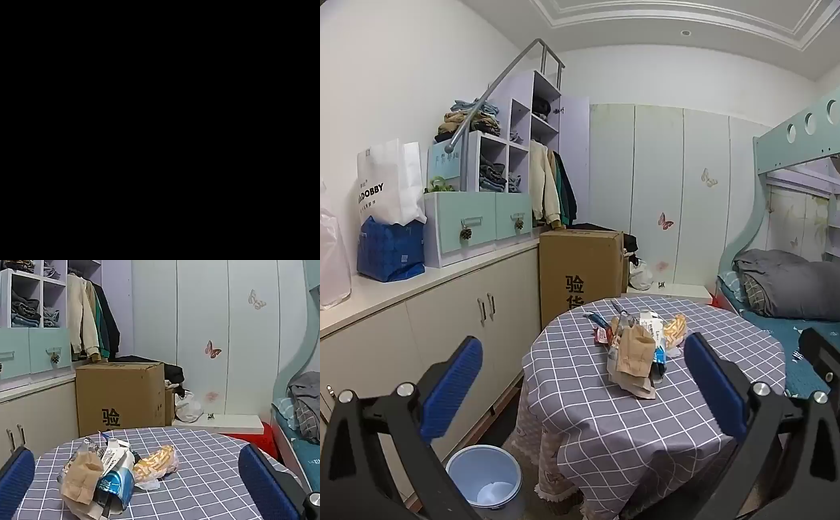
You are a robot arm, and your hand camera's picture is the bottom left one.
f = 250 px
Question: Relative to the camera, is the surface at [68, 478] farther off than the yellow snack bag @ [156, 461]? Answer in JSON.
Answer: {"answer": false}

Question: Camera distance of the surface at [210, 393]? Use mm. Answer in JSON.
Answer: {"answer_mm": 1930}

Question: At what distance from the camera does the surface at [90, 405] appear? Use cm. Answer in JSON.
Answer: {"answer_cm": 138.6}

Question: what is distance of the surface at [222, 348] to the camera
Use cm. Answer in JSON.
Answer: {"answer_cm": 184.2}

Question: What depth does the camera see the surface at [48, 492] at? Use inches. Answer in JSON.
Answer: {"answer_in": 16.3}

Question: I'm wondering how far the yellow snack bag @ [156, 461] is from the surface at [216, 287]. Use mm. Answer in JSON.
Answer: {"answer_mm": 1619}

